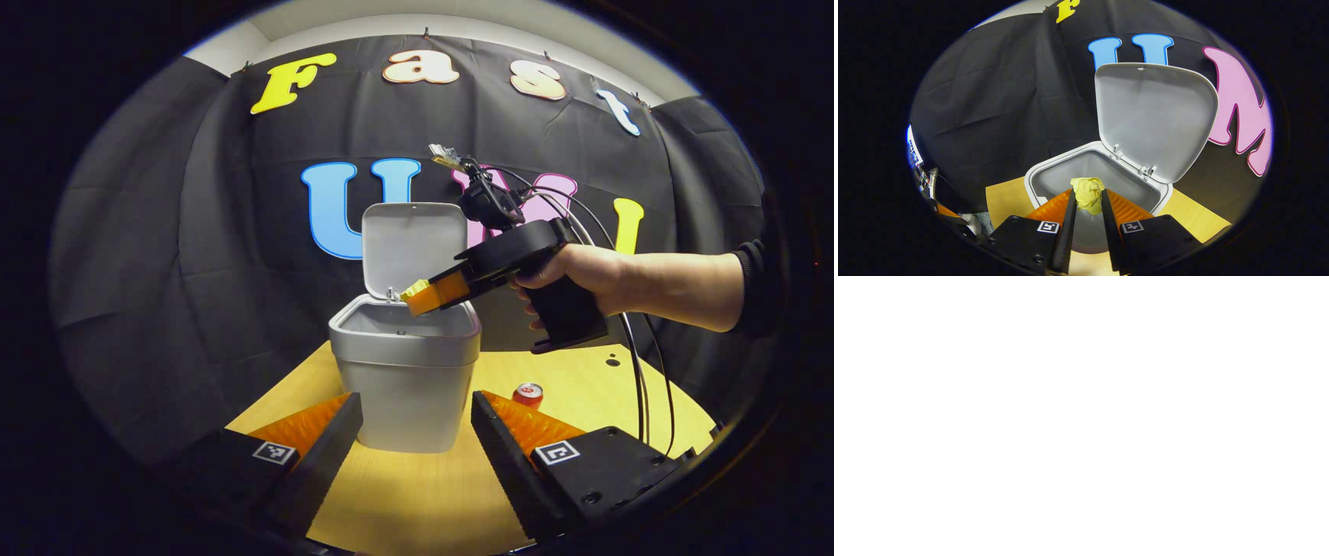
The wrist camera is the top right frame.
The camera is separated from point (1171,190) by 15.3 centimeters.
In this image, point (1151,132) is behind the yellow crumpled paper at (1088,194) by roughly 2.9 centimeters.
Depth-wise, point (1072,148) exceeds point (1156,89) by 53.6 centimeters.
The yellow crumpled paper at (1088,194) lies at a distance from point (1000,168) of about 78.3 centimeters.
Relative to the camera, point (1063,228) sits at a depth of 6.7 centimeters.
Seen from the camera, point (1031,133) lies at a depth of 67.3 centimeters.
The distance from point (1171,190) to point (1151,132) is 11.9 centimeters.
